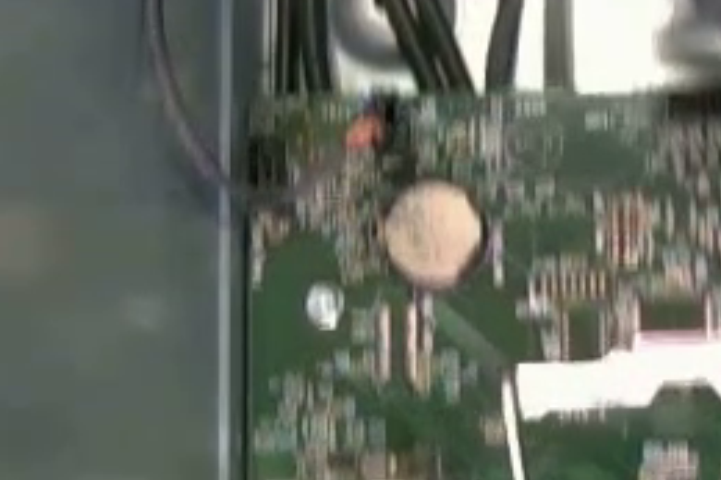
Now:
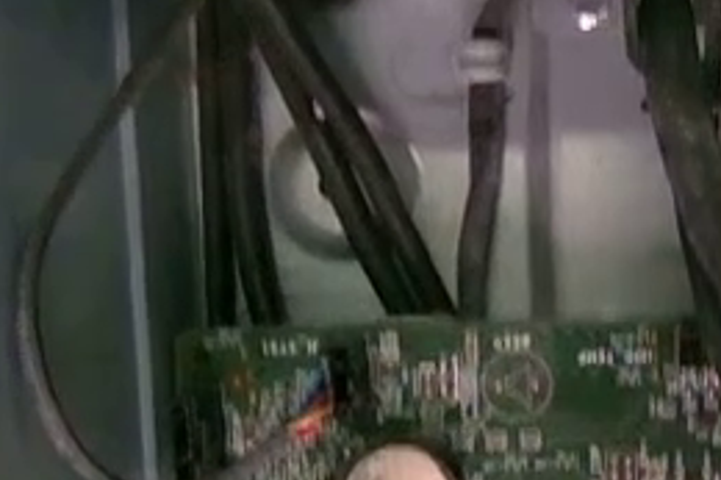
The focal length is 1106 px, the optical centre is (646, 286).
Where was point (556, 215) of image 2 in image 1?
[567, 31]
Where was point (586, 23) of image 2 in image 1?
out of view
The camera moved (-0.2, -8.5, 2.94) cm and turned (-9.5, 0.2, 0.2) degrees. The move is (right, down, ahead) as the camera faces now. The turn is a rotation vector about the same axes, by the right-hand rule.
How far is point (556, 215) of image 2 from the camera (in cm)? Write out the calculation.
Match in image 1: (567, 31)
Lens distortion: small
With the camera's turn undone = (567, 31) rotated by (9.5, -0.2, -0.2) degrees = (557, -172)
Parallax in y = -172 - 215 = -387 px
Pixels from centre = -172 - 286 = -458 px
Depth = (focal length * move down - pixels from centre * move ahead) / parallax = (1106 * (-8.5) - (-458) * 2.94) / (-387) = (-9401 - (-1346.52)) / (-387) = -8054.48 / (-387) = 20.8 cm
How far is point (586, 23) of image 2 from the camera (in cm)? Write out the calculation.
Match in image 1: out of view, so can't triangulate
Depth by eye: about 20.0 cm
